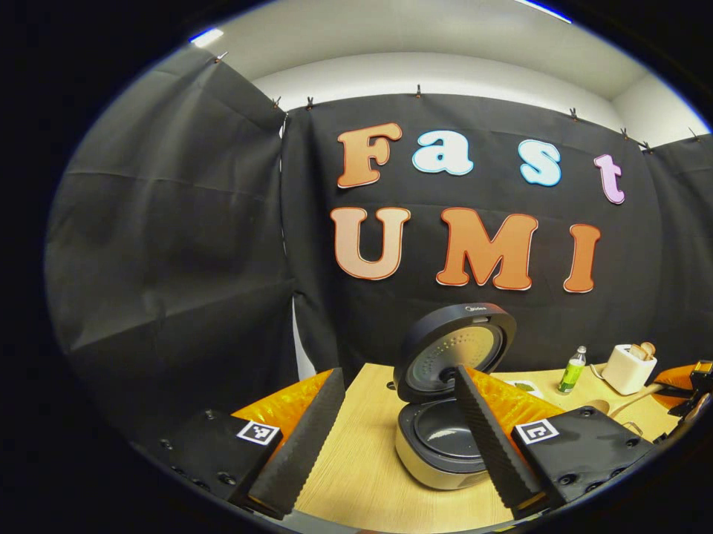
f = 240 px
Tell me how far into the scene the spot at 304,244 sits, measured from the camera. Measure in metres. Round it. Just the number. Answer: 1.06
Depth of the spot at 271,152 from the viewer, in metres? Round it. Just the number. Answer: 0.95
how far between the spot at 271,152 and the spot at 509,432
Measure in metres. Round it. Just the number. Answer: 1.22
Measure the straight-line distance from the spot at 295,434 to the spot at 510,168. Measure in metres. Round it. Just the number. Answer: 1.01
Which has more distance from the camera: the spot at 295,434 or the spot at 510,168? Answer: spot at 510,168
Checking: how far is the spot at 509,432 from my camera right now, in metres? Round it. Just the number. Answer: 0.06
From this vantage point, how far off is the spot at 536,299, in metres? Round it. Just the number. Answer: 0.70
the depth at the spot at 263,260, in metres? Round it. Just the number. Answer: 0.93
